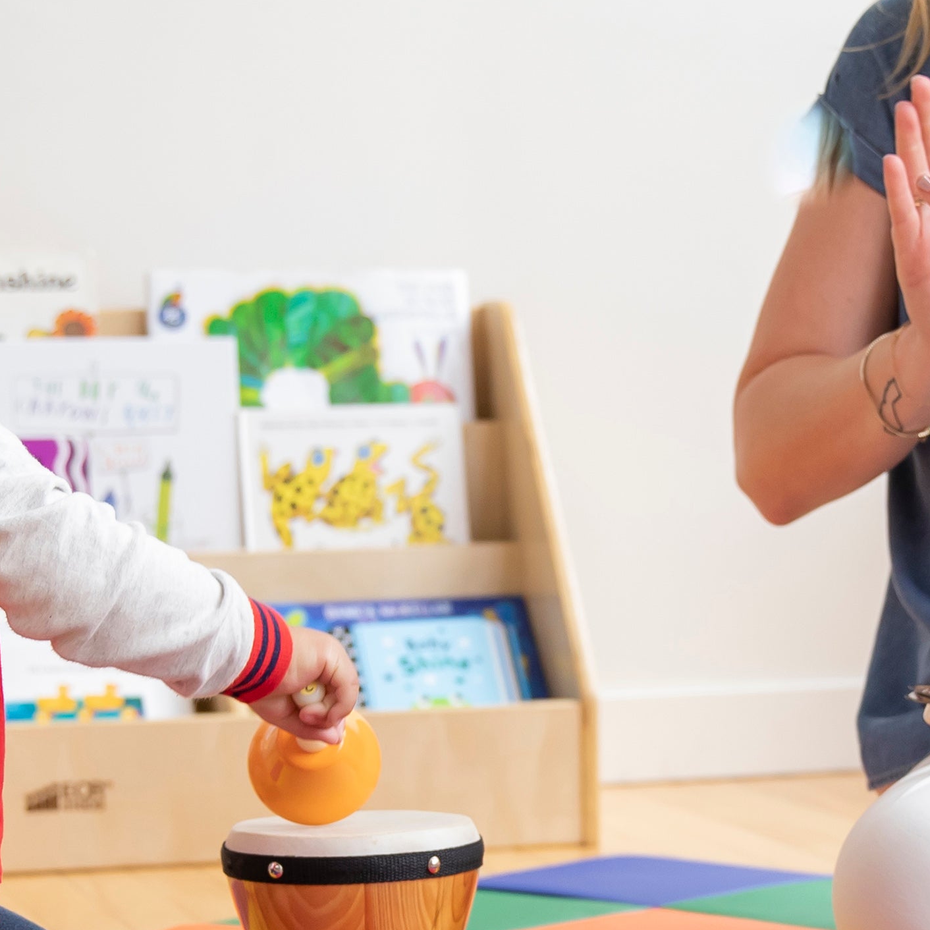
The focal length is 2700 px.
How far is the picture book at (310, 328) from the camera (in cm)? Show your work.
Edges: (147, 330), (469, 330)
Physical size ≈ 36.4 cm
Size in the image = 469 - 147 = 322 px
Distance from the camera = focal length · physical size / size in the image = 2700 · 36.4 / 322 = 305.2 cm
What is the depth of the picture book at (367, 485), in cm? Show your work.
Edges: (240, 482), (464, 472)
Physical size ≈ 25.0 cm
Size in the image = √((464 - 240)² + (482 - 472)²) = 224 px
Distance from the camera = focal length · physical size / size in the image = 2700 · 25.0 / 224 = 301.3 cm
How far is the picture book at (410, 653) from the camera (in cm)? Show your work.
Edges: (287, 618), (526, 610)
Physical size ≈ 26.0 cm
Size in the image = √((526 - 287)² + (618 - 610)²) = 239 px
Distance from the camera = focal length · physical size / size in the image = 2700 · 26.0 / 239 = 293.7 cm
